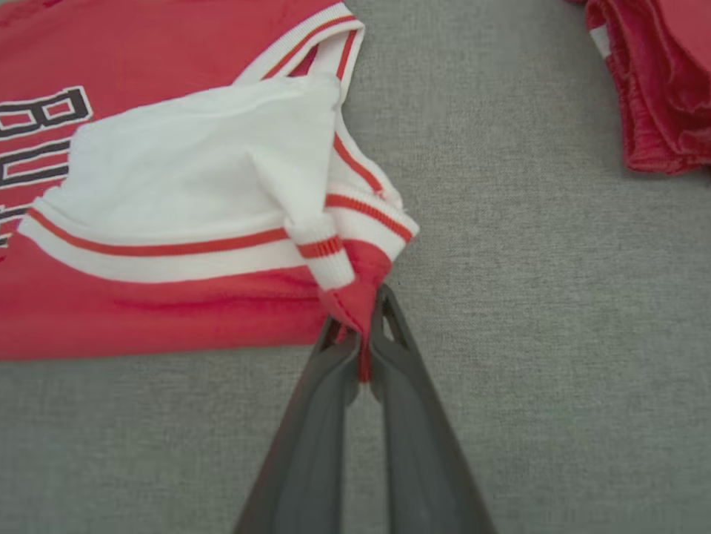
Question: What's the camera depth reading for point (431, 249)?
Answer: Roughly 16 cm.

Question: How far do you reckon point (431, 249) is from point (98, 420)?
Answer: My estimate is 15 cm.

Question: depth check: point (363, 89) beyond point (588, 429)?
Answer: Yes

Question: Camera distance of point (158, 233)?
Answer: The depth is 14 cm.

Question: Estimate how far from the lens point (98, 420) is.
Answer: I'd estimate 14 cm.

